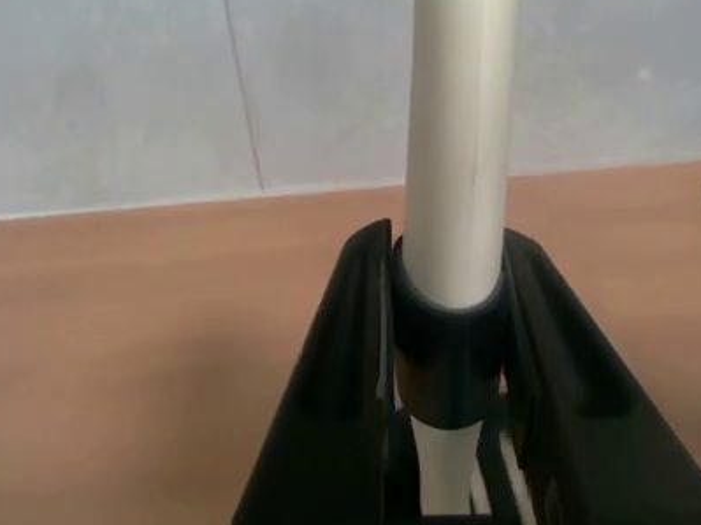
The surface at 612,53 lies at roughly 59.6 centimetres from the camera.
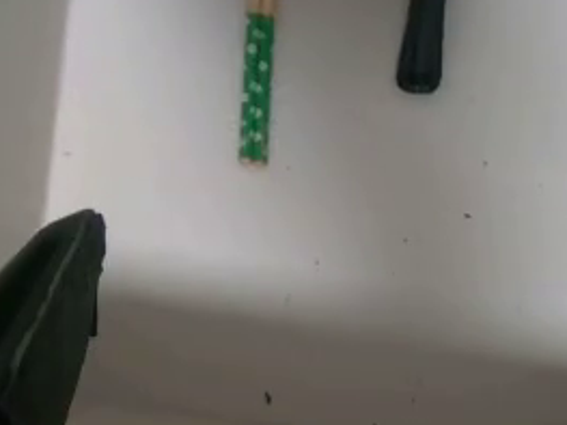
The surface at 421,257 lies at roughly 33.1 centimetres from the camera.
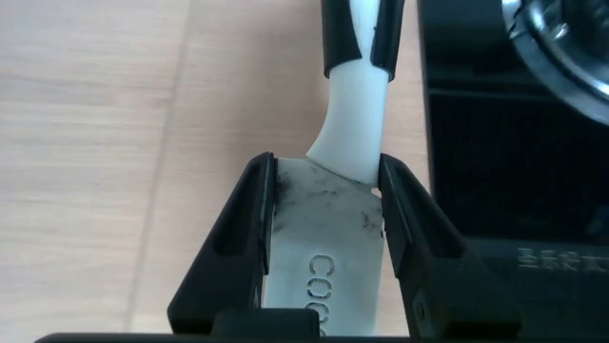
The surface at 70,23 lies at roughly 28.6 centimetres from the camera.
